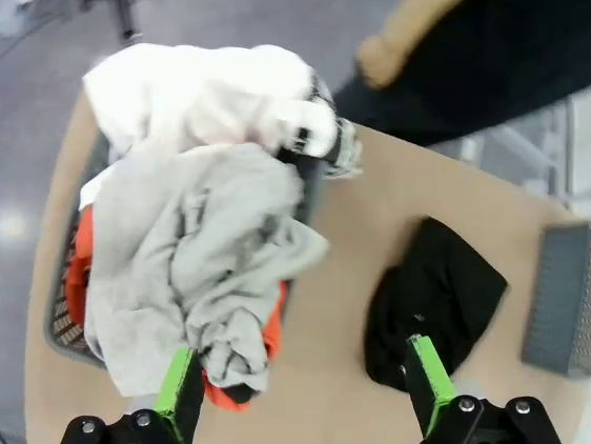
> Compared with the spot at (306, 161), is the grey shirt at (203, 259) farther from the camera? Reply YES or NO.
NO.
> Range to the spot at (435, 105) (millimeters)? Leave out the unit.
703
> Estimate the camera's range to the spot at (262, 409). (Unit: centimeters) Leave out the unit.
46.7
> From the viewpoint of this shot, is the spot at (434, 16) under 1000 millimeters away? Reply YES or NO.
YES.
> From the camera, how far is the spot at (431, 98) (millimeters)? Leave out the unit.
693
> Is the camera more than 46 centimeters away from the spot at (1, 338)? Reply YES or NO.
YES.
